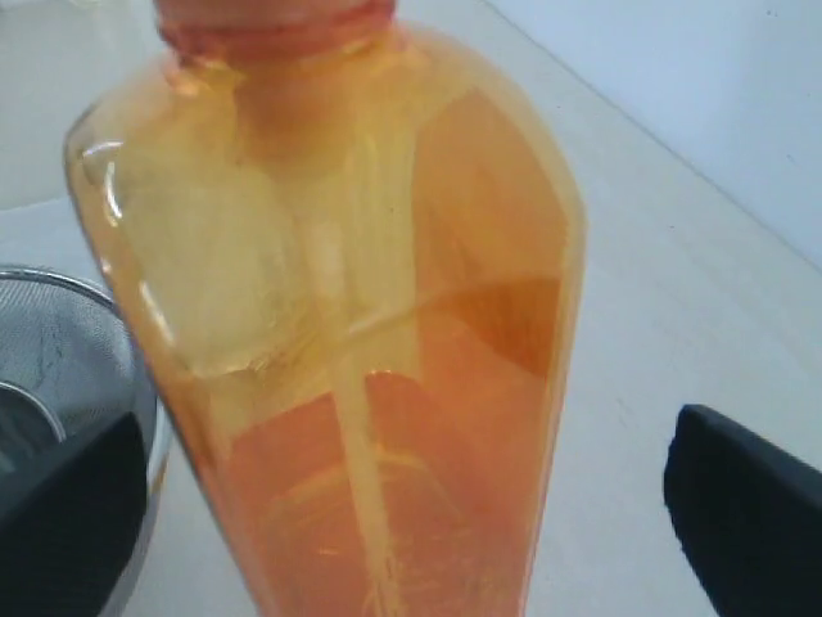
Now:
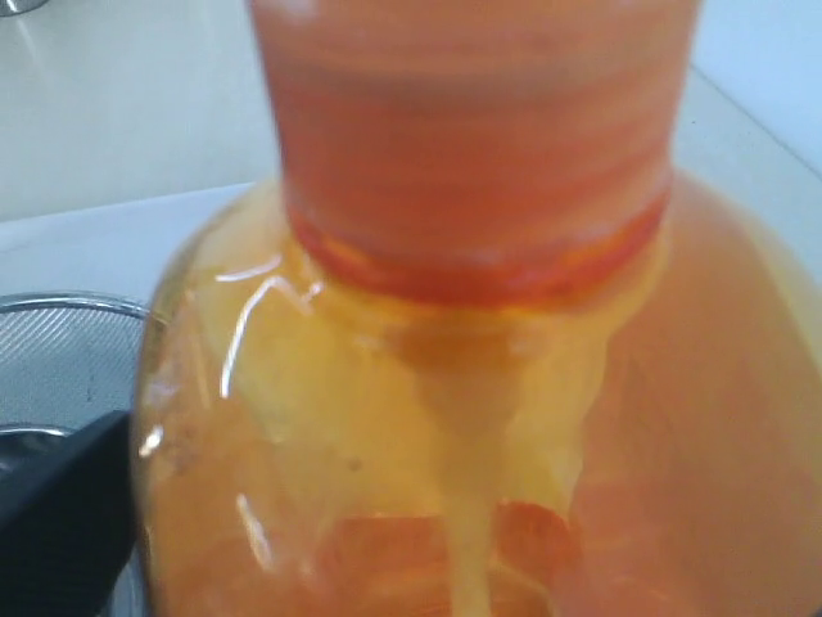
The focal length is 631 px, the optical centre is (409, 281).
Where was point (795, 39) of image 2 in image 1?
[633, 24]
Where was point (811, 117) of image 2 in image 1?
[652, 91]
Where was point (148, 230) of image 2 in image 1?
[54, 228]
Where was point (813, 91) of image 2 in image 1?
[651, 68]
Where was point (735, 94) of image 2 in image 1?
[594, 79]
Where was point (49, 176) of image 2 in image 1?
out of view
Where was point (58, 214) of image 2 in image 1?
out of view
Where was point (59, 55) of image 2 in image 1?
out of view
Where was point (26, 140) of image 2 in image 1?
out of view
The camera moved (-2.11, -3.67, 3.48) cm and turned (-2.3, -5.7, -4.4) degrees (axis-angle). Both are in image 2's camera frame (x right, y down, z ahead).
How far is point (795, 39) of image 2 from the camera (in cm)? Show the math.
In image 1: (633, 24)
Lens distortion: small
With the camera's turn undone = (633, 24) rotated by (2.3, 5.7, 4.4) degrees = (733, 4)
Shift in x = 733 − 795 = -62 px
Pixels from centre = 733 − 409 = 324 px
Depth = (focal length × move right − pixels from centre × move ahead) / shift = (631 × (-2.11) − 324 × 3.48) / (-62) = (-1331.41 − 1127.52) / (-62) = -2458.93 / (-62) = 39.7 cm
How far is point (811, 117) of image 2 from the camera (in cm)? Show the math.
In image 1: (652, 91)
Lens distortion: small
With the camera's turn undone = (652, 91) rotated by (2.3, 5.7, 4.4) degrees = (747, 76)
Shift in x = 747 − 811 = -64 px
Pixels from centre = 747 − 409 = 338 px
Depth = (focal length × move right − pixels from centre × move ahead) / shift = (631 × (-2.11) − 338 × 3.48) / (-64) = (-1331.41 − 1176.24) / (-64) = -2507.65 / (-64) = 39.2 cm
